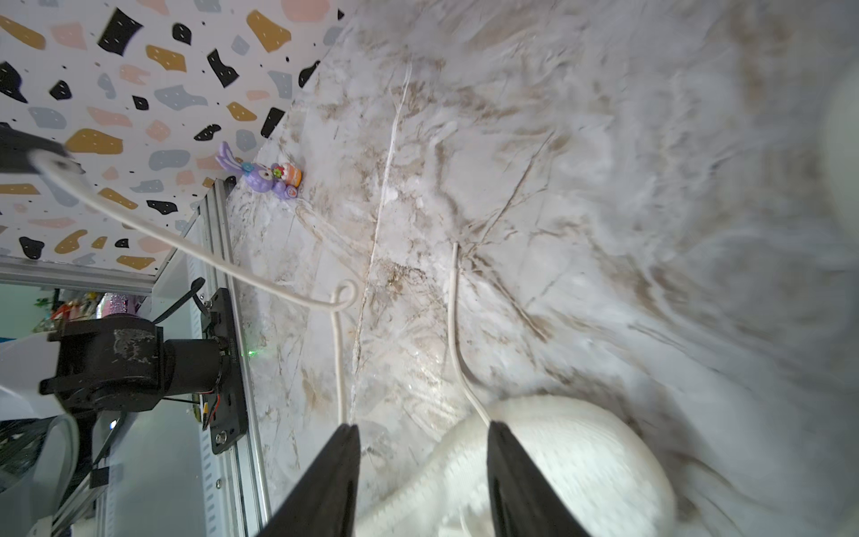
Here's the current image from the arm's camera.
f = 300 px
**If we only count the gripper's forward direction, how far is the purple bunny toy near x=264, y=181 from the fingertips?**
0.30 m

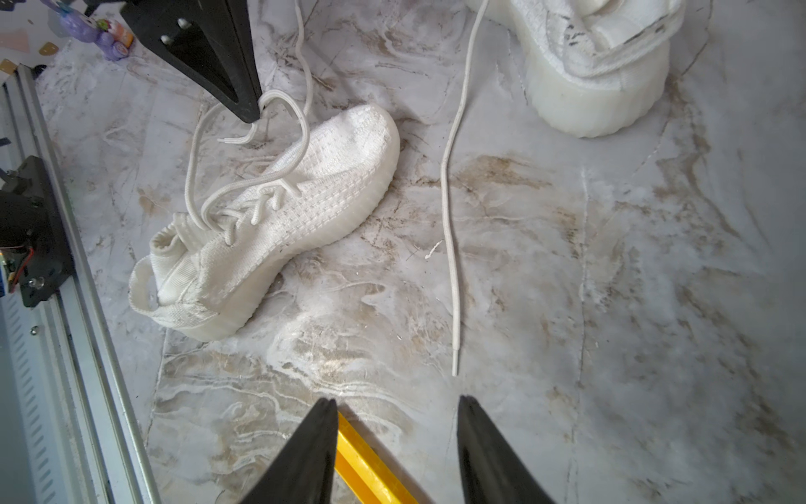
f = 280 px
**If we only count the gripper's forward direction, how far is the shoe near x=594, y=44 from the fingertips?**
0.12 m

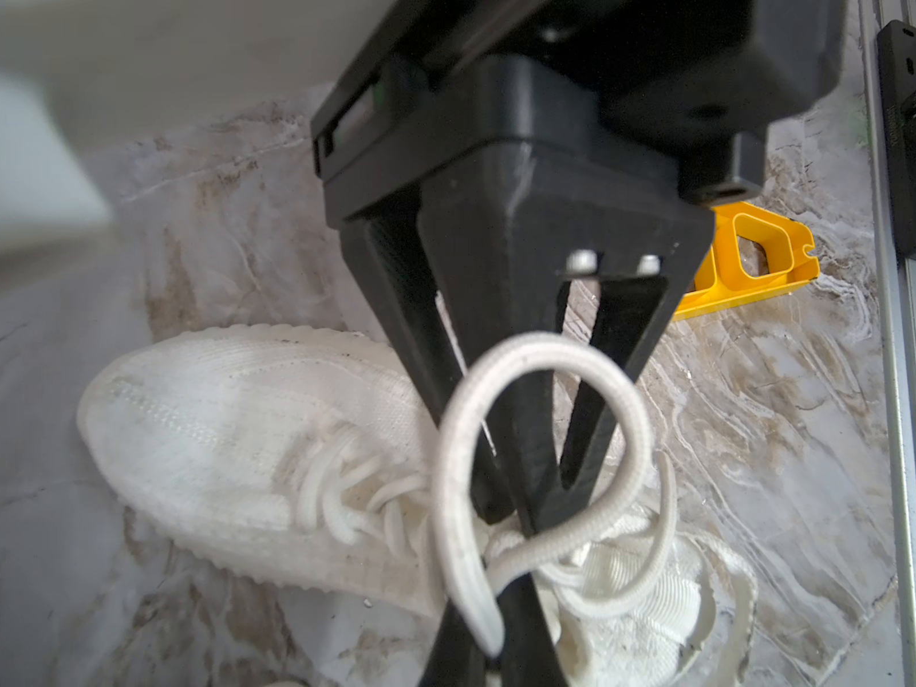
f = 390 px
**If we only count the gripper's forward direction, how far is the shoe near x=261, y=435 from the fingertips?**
0.05 m

